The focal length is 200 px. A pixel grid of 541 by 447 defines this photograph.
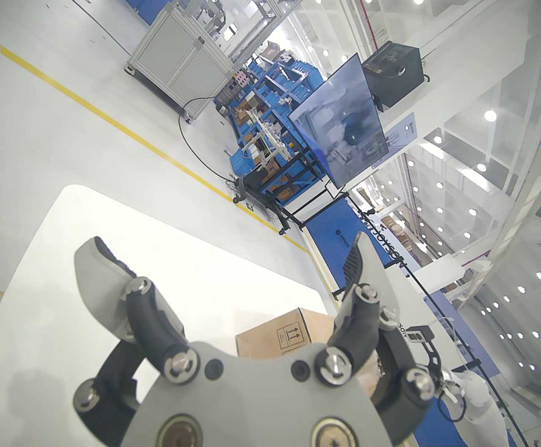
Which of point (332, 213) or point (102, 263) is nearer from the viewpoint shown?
point (102, 263)

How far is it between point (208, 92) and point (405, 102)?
2899 mm

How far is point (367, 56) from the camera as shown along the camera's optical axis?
3.998 metres

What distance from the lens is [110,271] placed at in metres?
0.081

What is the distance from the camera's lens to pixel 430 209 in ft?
18.076

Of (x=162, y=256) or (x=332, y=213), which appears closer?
(x=162, y=256)

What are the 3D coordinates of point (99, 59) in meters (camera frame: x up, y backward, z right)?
(1.680, -1.851, -1.586)

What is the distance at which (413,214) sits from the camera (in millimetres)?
5687

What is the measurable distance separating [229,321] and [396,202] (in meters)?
6.477

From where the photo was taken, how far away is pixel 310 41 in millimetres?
4920

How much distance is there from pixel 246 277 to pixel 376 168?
12.554 feet

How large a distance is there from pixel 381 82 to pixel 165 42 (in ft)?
9.398

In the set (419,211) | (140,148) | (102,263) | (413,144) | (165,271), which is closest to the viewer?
(102,263)

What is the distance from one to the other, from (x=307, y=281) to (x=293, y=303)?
221.6 centimetres

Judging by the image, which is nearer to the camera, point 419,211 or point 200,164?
point 200,164

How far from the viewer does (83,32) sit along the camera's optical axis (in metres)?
1.865

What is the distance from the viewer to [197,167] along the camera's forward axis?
2.233 meters

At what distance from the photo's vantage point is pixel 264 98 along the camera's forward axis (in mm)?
4250

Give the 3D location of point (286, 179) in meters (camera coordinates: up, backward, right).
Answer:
(0.727, -3.107, 0.428)

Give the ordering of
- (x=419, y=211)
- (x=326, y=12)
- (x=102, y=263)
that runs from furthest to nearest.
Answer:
(x=419, y=211) > (x=326, y=12) > (x=102, y=263)

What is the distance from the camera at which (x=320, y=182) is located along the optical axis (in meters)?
3.409

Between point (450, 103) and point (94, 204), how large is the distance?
4.480m

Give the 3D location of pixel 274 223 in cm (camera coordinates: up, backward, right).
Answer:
(5.9, -312.0, 24.0)
